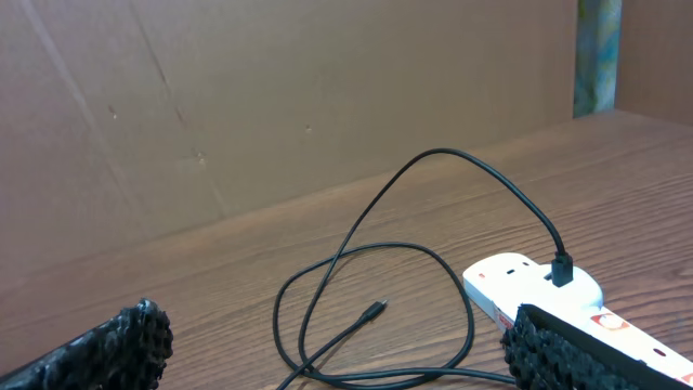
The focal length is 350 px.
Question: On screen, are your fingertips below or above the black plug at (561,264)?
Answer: below

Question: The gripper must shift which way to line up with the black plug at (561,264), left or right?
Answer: right

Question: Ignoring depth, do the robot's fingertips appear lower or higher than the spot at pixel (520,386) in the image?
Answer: higher

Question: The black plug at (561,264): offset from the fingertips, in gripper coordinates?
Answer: right by 6.3 in, down by 3.3 in and forward by 5.6 in

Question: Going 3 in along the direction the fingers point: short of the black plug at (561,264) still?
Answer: yes

